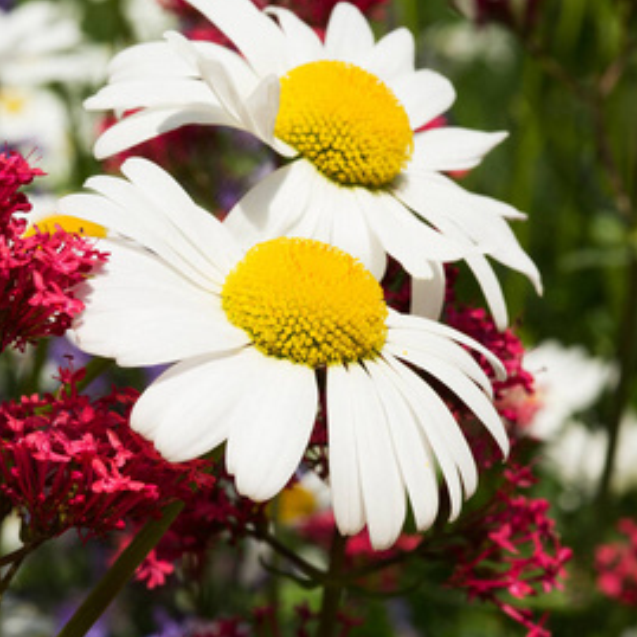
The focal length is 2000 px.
What's the depth to the white daisy flower seen at [275, 354]? (in mm)

236 mm, roughly.

I wonder if the spot at [294, 425] is further away from the camera than the spot at [294, 138].

No.

Are the camera and the white petal seen at [377, 465] separated by more than 300 mm?

No.

What distance separates the yellow pollen disc seen at [306, 304] from the camera? (in mm)

The depth is 234 mm.

I need to know if the spot at [103, 282] is closer than 100 mm to the camera.

No.

Let me know whether the spot at [294, 403] is farther from the camera than 300 mm.

No.

